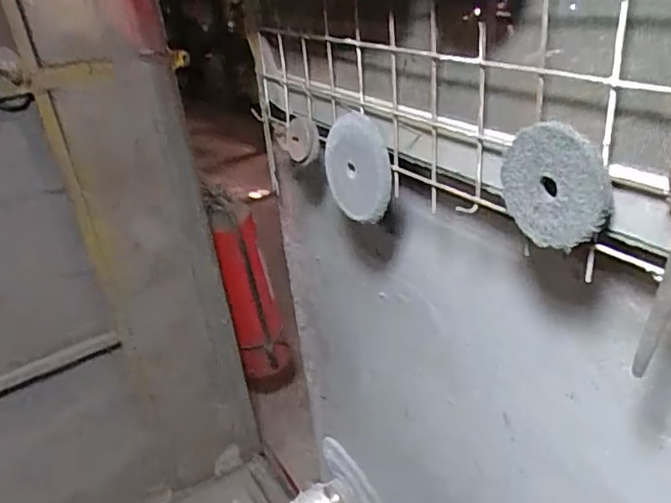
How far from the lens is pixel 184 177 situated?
1359 mm

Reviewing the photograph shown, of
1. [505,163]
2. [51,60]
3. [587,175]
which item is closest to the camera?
[587,175]

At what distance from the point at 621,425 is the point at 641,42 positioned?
32.6 centimetres

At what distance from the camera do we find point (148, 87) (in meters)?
1.222

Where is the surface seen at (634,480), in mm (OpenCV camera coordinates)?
(266, 204, 507)

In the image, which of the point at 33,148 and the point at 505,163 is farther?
the point at 33,148

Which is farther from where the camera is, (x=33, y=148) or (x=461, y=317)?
(x=33, y=148)

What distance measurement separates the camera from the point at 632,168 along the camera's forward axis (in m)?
0.371

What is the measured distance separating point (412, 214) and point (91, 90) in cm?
80.7

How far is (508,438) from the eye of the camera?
64.1 cm

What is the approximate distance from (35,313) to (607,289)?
3.741 ft

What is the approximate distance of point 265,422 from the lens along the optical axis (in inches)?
77.47

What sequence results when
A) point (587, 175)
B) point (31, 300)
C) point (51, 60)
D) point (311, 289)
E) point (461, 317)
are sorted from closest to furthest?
point (587, 175), point (461, 317), point (311, 289), point (51, 60), point (31, 300)

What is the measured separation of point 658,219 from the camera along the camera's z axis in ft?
1.174

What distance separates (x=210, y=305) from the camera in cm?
147.5

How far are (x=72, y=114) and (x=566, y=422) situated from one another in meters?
1.051

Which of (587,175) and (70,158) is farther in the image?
(70,158)

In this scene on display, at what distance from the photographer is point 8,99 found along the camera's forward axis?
1089mm

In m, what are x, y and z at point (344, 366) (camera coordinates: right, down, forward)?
(0.015, 0.183, 0.929)

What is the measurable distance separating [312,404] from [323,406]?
2.8cm

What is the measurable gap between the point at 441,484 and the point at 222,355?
34.46 inches

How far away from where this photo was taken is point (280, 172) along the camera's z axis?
0.868 metres

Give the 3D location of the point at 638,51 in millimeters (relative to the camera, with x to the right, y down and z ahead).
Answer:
(186, -123, 351)
